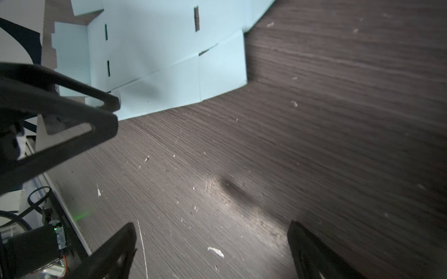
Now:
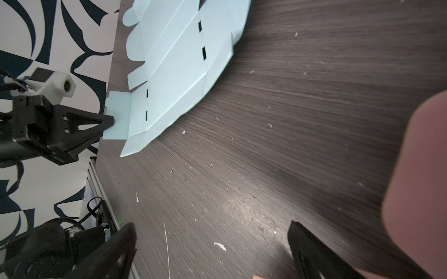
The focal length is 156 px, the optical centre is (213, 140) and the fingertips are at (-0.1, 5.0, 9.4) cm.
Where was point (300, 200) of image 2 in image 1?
[332, 202]
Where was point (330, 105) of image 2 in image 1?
[390, 79]
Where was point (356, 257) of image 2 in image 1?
[402, 272]
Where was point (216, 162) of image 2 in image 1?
[211, 150]
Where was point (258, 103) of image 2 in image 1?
[278, 72]
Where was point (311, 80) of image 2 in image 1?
[364, 41]
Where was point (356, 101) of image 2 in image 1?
[432, 75]
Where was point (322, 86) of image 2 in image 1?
[381, 51]
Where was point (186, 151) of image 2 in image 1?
[167, 134]
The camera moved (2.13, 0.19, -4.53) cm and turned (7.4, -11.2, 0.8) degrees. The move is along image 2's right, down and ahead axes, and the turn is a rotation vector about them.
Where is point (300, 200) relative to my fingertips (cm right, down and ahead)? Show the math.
In image 1: (332, 202)
Lens distortion: small
With the camera's turn undone = (332, 202) rotated by (-7.4, 11.2, -0.8) degrees = (403, 241)
Disparity in x = 403 - 300 = 103 px
Pixels from centre = 403 - 213 = 190 px
Depth = (focal length * move right - pixels from centre * move ahead) / disparity = (156 * 2.13 - 190 * (-4.53)) / 103 = (332.28 - (-860.7)) / 103 = 1192.98 / 103 = 11.6 cm
Right of the camera ~ 6.5 cm
Down from the camera ~ 4.1 cm
Offset = (right, down, depth) - fingertips = (6.5, 4.1, 11.6) - (-0.1, 5.0, 9.4) = (6.6, -0.9, 2.2) cm
Between the fingers? no
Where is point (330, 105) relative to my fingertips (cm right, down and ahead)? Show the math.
In image 1: (390, 79)
Lens distortion: small
With the camera's turn undone = (390, 79) rotated by (-7.4, 11.2, -0.8) degrees = (466, 84)
Disparity in x = 466 - 330 = 136 px
Pixels from centre = 466 - 213 = 253 px
Depth = (focal length * move right - pixels from centre * move ahead) / disparity = (156 * 2.13 - 253 * (-4.53)) / 136 = (332.28 - (-1146.09)) / 136 = 1478.37 / 136 = 10.9 cm
Right of the camera = (x - centre x) * depth / focal length = (330 - 213) * 10.9 / 156 = 8.2 cm
Down from the camera = (y - centre y) * depth / focal length = (105 - 140) * 10.9 / 156 = -2.4 cm
Offset = (right, down, depth) - fingertips = (8.2, -2.4, 10.9) - (-0.1, 5.0, 9.4) = (8.3, -7.4, 1.5) cm
Between the fingers? no
